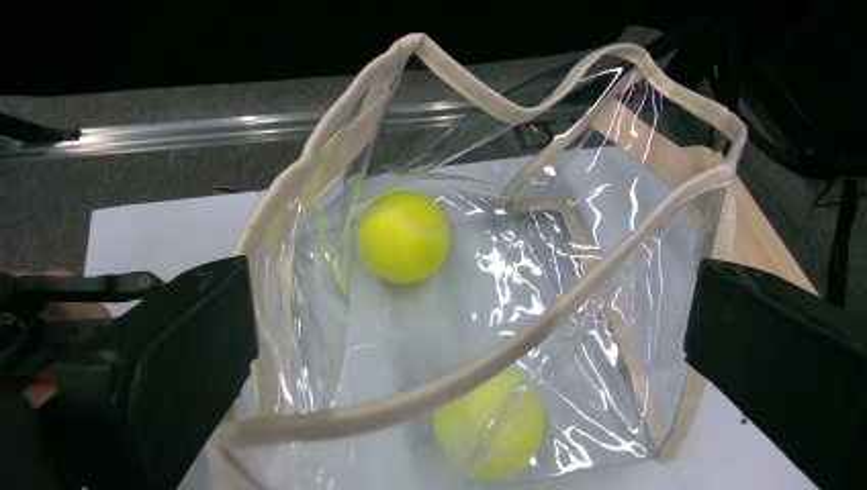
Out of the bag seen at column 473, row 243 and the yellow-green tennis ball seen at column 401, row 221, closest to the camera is the yellow-green tennis ball.
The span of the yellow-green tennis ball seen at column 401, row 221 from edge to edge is 6 cm.
